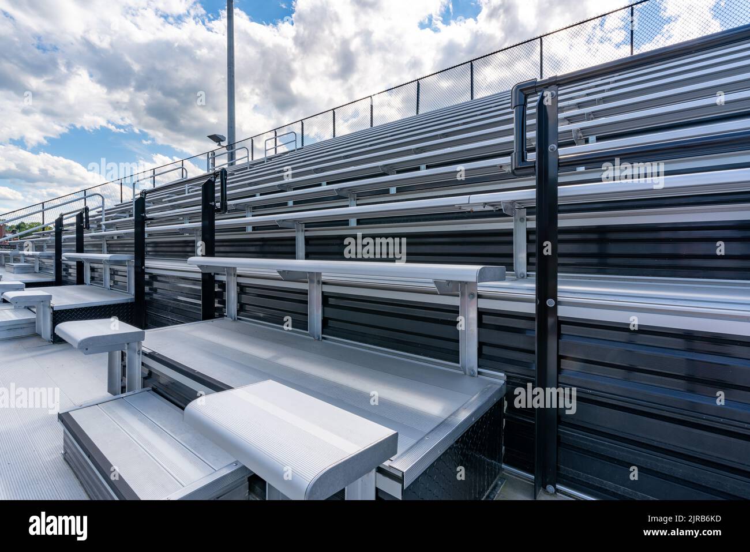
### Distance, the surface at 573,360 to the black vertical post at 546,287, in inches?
15.0 in

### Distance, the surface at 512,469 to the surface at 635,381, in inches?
28.5 in

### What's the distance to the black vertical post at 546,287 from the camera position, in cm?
170.6 cm

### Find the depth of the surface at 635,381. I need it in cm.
167.2 cm

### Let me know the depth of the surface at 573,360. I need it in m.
1.810 m

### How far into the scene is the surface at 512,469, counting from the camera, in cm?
198.3 cm

